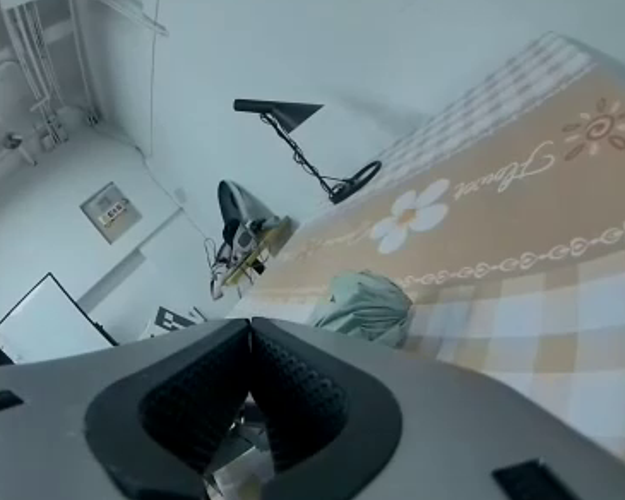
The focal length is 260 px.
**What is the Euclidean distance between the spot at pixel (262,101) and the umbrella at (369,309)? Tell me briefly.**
Looks like 733 mm.

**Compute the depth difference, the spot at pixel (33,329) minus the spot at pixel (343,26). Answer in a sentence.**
It's 661 mm deeper.

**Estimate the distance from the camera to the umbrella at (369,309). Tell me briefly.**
Maybe 238 mm.

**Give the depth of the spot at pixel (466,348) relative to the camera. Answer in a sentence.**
It's about 217 mm away.

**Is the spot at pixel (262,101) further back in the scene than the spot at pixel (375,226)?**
yep

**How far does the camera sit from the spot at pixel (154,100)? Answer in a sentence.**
It's 1381 mm away.

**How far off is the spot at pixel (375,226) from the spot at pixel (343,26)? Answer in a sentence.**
That's roughly 662 mm.

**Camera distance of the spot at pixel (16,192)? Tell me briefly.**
Somewhere near 1445 mm.

